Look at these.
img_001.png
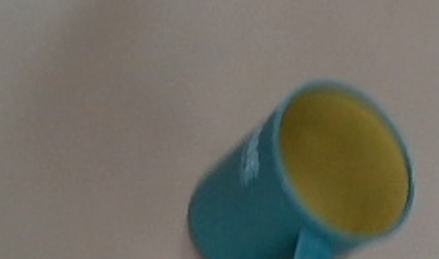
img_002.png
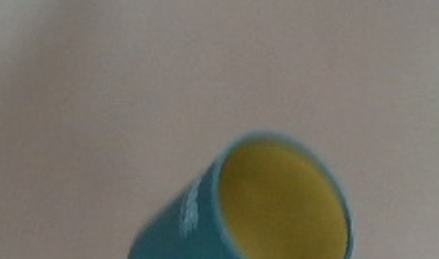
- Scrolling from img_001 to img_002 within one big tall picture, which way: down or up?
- Up.
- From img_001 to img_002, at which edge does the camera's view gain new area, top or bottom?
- Top.
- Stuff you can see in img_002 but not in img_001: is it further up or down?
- Up.
